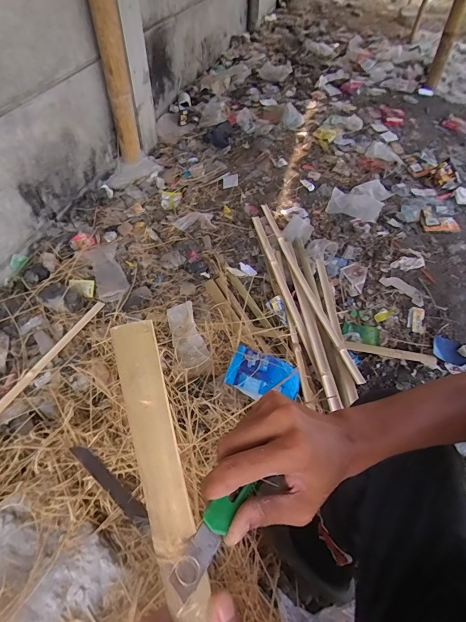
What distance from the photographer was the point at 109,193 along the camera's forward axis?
151.6cm

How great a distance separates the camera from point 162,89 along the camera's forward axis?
1856 millimetres

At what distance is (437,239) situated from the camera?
130.5 cm

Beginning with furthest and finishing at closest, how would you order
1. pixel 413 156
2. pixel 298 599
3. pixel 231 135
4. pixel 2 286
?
pixel 231 135
pixel 413 156
pixel 2 286
pixel 298 599

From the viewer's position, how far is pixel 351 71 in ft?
7.158

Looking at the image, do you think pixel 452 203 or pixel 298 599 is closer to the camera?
pixel 298 599

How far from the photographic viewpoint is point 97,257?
1.248 m

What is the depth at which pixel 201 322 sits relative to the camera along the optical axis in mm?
1083

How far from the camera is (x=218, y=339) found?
1.057 m

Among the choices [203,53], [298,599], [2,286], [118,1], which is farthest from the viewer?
[203,53]

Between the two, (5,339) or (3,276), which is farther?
(3,276)

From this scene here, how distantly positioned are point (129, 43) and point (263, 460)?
172.1 cm

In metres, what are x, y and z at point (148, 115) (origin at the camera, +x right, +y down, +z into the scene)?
(-0.401, -0.923, 1.658)

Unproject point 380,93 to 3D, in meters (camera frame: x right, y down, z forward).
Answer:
(0.857, -1.265, 2.038)

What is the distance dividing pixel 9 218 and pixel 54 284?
0.271m

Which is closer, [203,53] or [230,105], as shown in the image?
[230,105]

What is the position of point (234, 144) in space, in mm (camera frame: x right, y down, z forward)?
(6, -849, 1785)

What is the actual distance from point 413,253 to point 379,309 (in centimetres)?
28.3

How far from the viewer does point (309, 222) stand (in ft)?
4.504

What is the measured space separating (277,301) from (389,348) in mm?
370

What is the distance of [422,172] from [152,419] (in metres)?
1.756

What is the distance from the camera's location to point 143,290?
46.57 inches

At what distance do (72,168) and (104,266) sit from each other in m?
0.460
